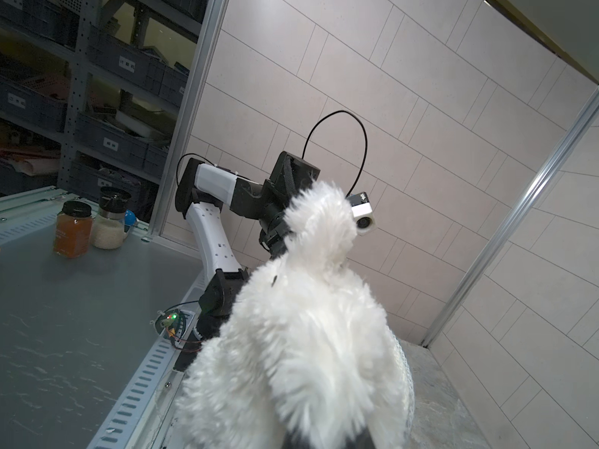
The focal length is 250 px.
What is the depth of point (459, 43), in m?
0.709
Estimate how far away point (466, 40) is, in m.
0.708
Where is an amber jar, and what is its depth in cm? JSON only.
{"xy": [74, 215], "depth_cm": 51.8}
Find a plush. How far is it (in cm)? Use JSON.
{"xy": [302, 369], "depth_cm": 7.4}
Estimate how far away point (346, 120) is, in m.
0.733
